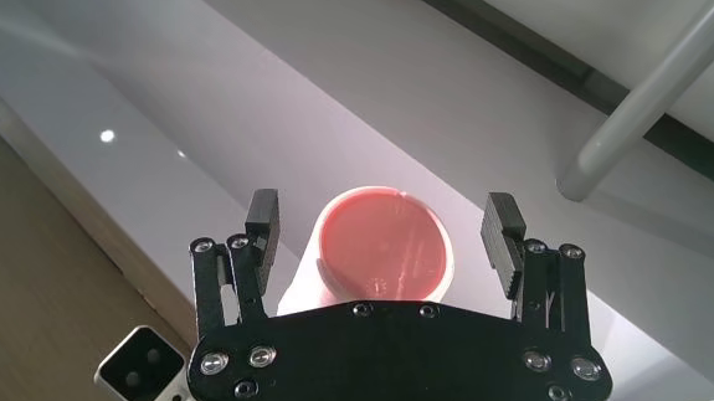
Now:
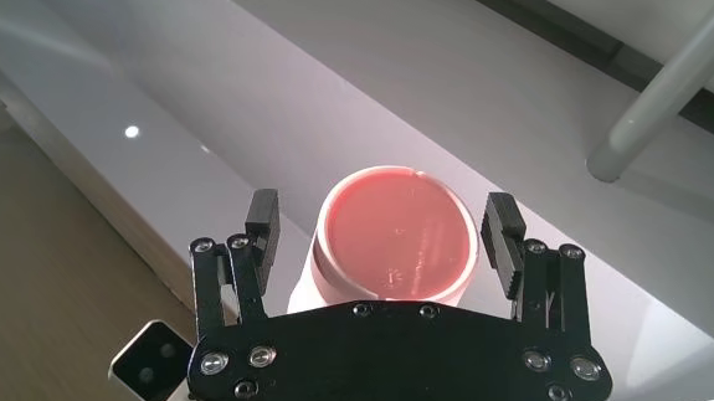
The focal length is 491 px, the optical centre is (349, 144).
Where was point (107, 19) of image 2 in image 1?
[89, 22]
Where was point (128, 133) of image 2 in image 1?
[104, 137]
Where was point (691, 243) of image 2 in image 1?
[652, 262]
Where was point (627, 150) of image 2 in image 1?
[595, 171]
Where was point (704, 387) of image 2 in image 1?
[661, 399]
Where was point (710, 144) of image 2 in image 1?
[672, 168]
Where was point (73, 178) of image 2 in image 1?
[47, 181]
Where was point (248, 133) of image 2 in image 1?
[229, 142]
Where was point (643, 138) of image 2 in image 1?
[610, 160]
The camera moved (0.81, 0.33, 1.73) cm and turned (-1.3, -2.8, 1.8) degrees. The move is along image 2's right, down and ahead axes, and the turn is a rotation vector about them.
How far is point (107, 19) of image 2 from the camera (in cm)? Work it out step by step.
Match in image 1: (89, 22)
Lens distortion: small
Corrected for the turn = (89, 22) rotated by (1.3, 2.8, -1.8) degrees = (114, 21)
Shift in x = 114 - 107 = 7 px, too small to triangulate
Estimated depth ≈ 120.4 cm
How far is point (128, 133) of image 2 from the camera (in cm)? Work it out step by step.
Match in image 1: (104, 137)
Lens distortion: small
Corrected for the turn = (104, 137) rotated by (1.3, 2.8, -1.8) degrees = (133, 133)
Shift in x = 133 - 128 = 5 px, too small to triangulate
Estimated depth ≈ 122.0 cm
